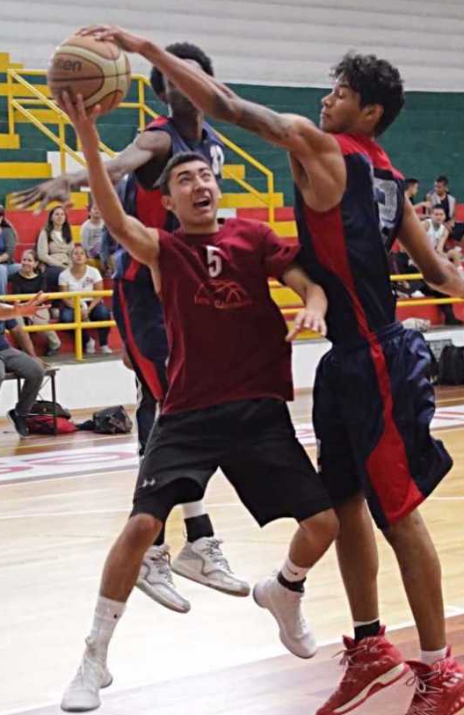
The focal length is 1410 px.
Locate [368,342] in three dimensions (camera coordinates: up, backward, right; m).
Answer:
(0.04, -4.00, 0.39)

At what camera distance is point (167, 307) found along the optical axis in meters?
4.15

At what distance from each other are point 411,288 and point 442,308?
67cm

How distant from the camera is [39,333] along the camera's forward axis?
13795 mm

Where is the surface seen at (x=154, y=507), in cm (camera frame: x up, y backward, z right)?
(-42, -399, -22)

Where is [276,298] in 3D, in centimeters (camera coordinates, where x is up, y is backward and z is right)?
(67, -1606, 50)

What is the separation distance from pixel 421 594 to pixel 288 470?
0.52 metres

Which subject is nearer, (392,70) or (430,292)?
(392,70)

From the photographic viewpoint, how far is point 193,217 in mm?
4168

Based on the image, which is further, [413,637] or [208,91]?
[413,637]

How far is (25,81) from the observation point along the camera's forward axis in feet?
54.0

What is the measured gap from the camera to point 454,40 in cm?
2208

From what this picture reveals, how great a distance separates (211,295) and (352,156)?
0.57m

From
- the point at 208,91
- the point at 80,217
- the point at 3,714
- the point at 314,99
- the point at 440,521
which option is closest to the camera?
the point at 208,91

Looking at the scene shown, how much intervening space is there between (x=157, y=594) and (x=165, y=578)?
0.11m

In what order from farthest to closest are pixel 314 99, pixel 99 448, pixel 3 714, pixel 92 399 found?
pixel 314 99 > pixel 92 399 > pixel 99 448 > pixel 3 714

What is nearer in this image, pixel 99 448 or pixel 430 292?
pixel 99 448

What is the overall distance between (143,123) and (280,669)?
1310 centimetres

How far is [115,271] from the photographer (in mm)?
5263

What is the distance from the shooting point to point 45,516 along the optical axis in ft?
27.2

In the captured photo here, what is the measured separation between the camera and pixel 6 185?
52.7 ft

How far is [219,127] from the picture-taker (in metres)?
18.5

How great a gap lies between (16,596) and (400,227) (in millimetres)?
2960
